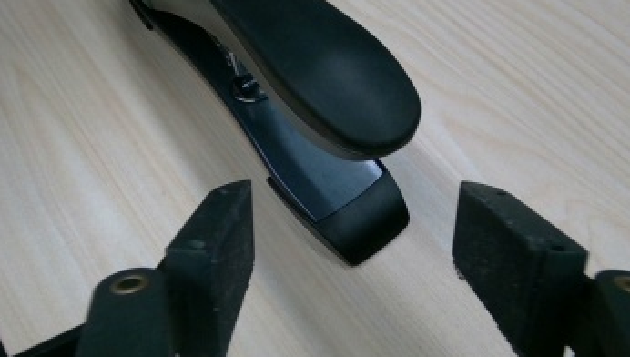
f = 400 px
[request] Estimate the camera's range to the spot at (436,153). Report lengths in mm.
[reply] around 214 mm
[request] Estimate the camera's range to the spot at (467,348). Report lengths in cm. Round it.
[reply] around 18 cm
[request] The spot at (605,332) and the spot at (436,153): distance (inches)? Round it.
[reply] around 6 in
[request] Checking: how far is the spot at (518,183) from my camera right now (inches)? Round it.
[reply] around 8 in
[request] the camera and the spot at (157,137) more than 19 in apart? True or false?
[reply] false
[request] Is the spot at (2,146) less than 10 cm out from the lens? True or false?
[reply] false
